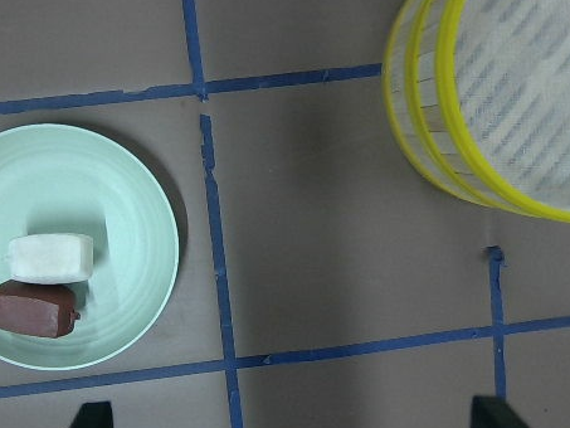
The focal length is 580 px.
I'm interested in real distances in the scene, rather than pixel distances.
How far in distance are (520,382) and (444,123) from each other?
11.21 inches

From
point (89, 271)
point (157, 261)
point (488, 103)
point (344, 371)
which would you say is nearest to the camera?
point (488, 103)

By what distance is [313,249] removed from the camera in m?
0.508

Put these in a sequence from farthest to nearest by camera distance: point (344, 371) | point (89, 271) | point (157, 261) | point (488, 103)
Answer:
1. point (344, 371)
2. point (157, 261)
3. point (89, 271)
4. point (488, 103)

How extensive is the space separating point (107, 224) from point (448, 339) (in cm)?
31.5

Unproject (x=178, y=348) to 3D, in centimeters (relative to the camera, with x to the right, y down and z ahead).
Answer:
(-9.3, 11.7, 50.4)

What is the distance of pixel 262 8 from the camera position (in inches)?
18.75

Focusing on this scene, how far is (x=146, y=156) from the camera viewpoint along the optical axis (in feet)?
1.572

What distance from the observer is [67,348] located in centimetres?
47.8

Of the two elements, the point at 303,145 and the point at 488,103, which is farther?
the point at 303,145

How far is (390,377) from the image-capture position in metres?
0.532

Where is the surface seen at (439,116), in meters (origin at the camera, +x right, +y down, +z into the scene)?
(0.103, -0.065, 0.396)

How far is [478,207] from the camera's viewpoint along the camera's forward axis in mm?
521

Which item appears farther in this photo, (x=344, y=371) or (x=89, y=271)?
(x=344, y=371)

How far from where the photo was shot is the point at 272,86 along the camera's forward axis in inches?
19.12

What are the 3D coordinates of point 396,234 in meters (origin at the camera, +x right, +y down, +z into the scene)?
(0.097, 0.018, 0.515)

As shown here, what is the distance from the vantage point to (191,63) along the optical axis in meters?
0.475

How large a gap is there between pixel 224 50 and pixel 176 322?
0.234 m

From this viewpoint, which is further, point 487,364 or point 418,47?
point 487,364

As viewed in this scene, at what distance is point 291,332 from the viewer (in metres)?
0.515

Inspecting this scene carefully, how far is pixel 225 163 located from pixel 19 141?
166mm

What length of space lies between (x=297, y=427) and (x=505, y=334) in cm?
20.4

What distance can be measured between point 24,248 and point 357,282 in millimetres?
276
